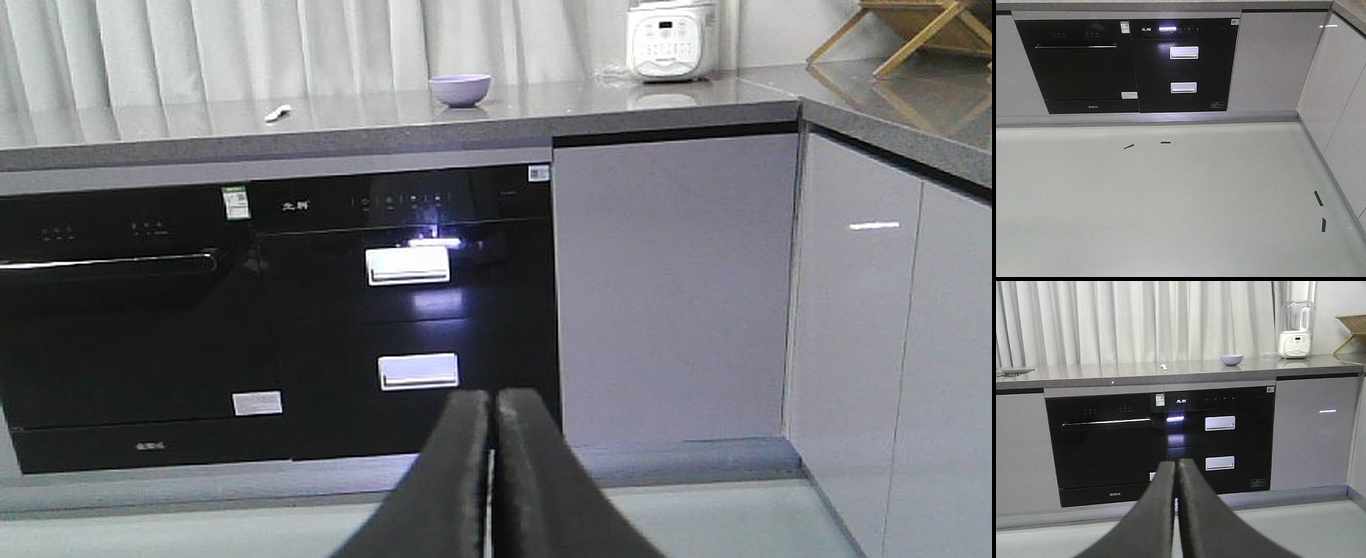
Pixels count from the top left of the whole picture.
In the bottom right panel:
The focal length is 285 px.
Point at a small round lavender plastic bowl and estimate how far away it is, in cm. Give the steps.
Pixel: (1231, 359)
Edge pixels: (1221, 360), (1241, 360)
Apparent span = 1241 − 1221 = 20 px
Physical span ≈ 11.3 cm
Depth = focal length × physical span / apparent span = 285 × 11.3 / 20 = 161.0 cm
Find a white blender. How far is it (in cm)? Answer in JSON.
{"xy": [1295, 330], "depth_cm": 183.8}
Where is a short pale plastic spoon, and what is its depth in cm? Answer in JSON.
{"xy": [1163, 367], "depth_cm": 164.8}
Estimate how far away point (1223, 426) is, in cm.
153.3
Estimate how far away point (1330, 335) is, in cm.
208.7
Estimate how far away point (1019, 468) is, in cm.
146.7
